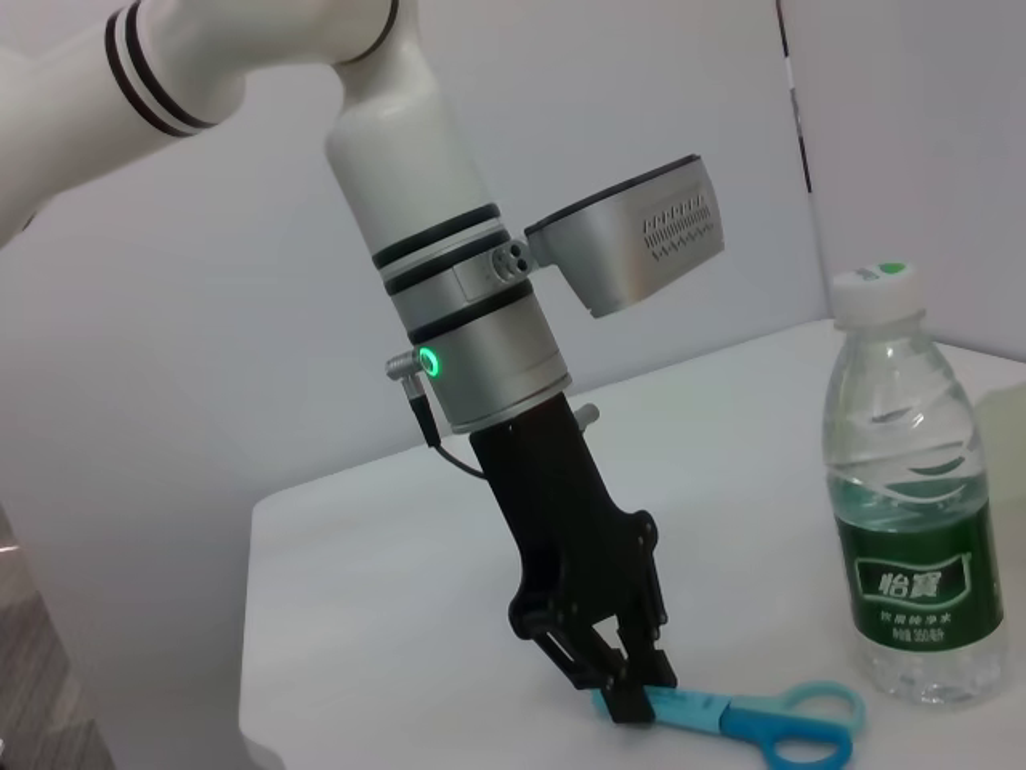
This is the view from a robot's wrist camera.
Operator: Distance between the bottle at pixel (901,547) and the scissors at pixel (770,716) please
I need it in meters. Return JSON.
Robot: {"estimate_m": 0.093}
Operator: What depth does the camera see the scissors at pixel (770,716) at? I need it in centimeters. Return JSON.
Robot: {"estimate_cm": 41.4}
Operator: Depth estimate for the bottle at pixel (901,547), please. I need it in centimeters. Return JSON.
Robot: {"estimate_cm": 38.5}
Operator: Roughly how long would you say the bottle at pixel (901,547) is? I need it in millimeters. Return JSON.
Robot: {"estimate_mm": 181}
